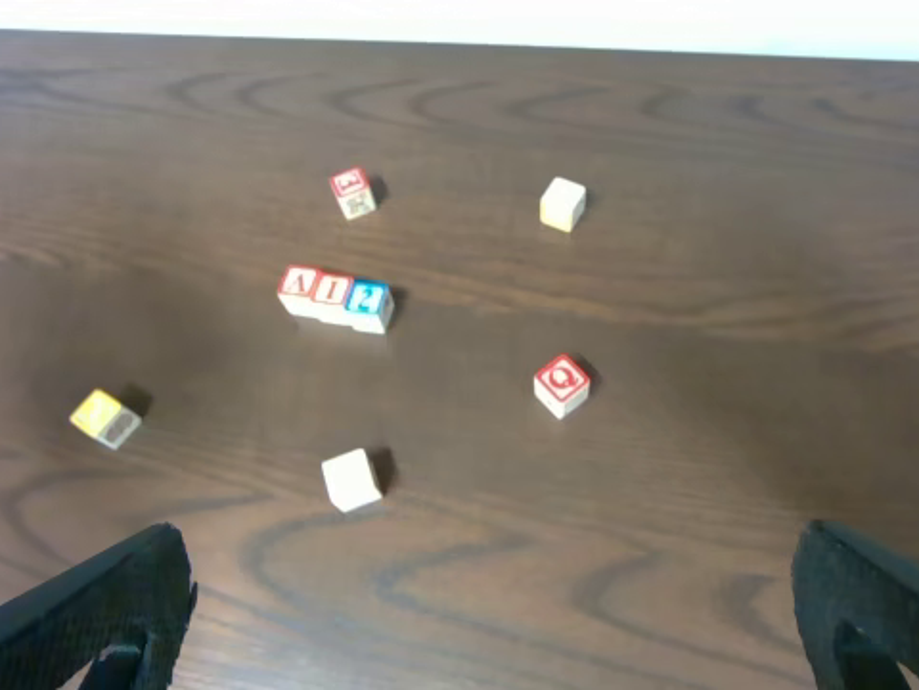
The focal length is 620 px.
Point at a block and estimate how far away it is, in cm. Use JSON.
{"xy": [561, 382], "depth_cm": 45.5}
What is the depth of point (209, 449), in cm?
48.5
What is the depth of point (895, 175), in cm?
55.7
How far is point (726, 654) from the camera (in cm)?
38.6
